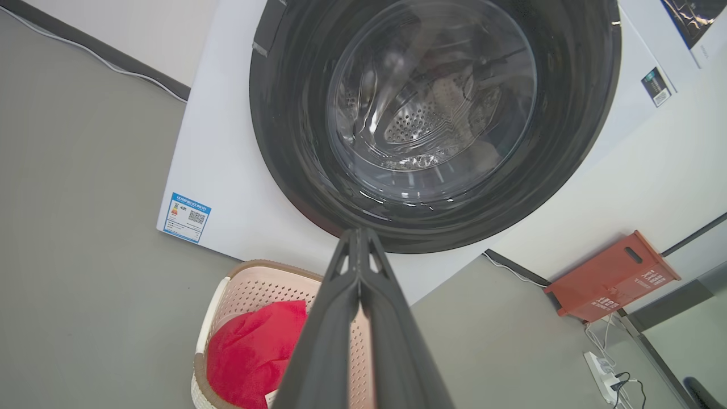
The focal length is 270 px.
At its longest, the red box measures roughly 0.429 m.
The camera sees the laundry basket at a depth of 0.480 m.
